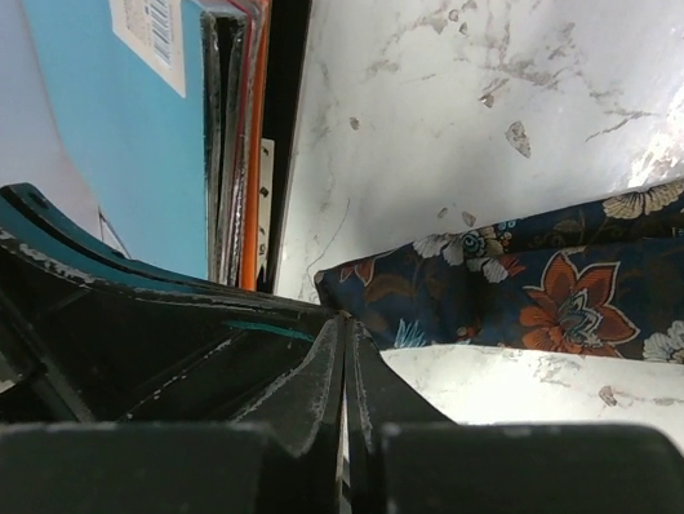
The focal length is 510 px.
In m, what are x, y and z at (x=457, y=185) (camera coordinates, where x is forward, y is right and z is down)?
(0.173, 0.040, -0.025)

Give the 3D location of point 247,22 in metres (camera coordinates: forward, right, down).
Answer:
(0.192, -0.036, -0.089)

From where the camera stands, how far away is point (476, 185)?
0.547 ft

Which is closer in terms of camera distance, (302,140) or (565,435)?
(565,435)

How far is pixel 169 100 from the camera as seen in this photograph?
0.751 feet

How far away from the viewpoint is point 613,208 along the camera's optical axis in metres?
0.128

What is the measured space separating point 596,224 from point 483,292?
0.041 meters

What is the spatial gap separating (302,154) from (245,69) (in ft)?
0.160

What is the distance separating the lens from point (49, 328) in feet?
0.469

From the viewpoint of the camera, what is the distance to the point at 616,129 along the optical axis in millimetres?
128

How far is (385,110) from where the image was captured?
189 millimetres

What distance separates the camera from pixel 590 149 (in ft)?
0.442

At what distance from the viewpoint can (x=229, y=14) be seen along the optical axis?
0.615 feet

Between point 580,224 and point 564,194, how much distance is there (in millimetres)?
12

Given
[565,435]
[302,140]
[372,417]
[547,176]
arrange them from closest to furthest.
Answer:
[565,435], [372,417], [547,176], [302,140]

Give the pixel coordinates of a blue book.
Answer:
(123, 143)

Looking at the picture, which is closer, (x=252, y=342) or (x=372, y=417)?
(x=372, y=417)

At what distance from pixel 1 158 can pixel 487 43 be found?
0.484 m
